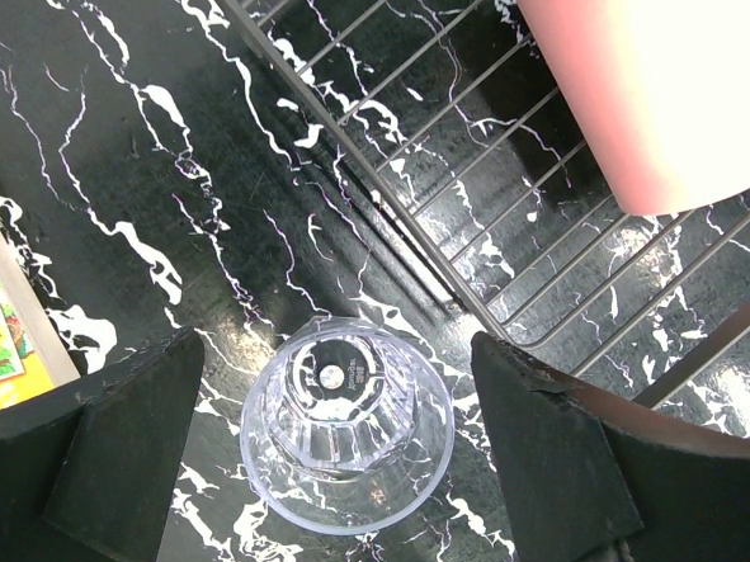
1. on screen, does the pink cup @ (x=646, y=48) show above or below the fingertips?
Above
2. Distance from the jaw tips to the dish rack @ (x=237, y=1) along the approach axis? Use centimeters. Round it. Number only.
19
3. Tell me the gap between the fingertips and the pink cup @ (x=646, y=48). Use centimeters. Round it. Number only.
17
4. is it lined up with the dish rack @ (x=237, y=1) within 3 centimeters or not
No
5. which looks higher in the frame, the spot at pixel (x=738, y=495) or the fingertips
The fingertips
